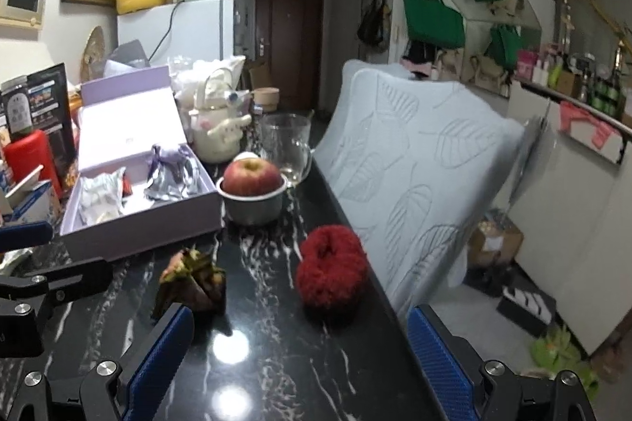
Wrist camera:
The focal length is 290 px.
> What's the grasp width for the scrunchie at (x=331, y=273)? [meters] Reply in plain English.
The span of the scrunchie at (x=331, y=273) from edge to edge is 0.068 m.
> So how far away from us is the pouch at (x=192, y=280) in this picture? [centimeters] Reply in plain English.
From the viewpoint of this photo, the pouch at (x=192, y=280) is 24.2 cm away.
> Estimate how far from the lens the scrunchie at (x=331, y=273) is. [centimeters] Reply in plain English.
The distance from the camera to the scrunchie at (x=331, y=273) is 27.2 cm.
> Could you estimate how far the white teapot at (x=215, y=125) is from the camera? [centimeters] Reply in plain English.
The white teapot at (x=215, y=125) is at a depth of 51.4 cm.
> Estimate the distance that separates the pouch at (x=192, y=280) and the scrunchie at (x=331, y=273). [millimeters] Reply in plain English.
A straight line from the pouch at (x=192, y=280) to the scrunchie at (x=331, y=273) would be 127 mm long.
